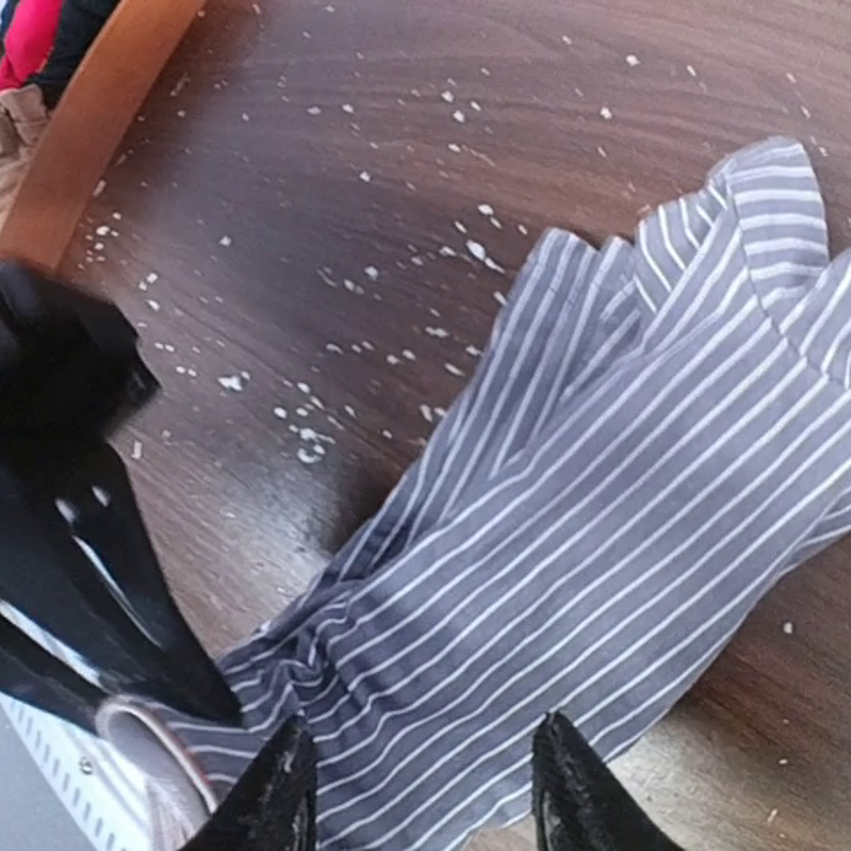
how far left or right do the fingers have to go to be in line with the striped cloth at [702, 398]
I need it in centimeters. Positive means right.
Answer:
6.6
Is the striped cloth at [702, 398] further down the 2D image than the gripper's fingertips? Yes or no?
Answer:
No
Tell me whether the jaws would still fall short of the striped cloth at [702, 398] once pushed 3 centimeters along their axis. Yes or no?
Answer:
Yes
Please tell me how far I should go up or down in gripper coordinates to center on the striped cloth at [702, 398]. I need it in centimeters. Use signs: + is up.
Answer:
4.0
